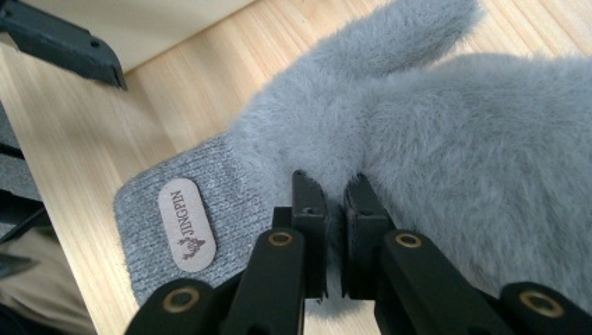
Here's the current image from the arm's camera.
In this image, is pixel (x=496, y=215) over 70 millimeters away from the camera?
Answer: yep
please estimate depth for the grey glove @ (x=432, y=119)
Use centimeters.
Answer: 12.4 centimeters
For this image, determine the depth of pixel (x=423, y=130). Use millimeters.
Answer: 122 millimeters
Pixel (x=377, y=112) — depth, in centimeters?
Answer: 12.9 centimeters
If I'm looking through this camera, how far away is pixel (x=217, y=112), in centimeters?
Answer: 21.4 centimeters
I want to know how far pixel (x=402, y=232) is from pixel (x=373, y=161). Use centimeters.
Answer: 4.8 centimeters
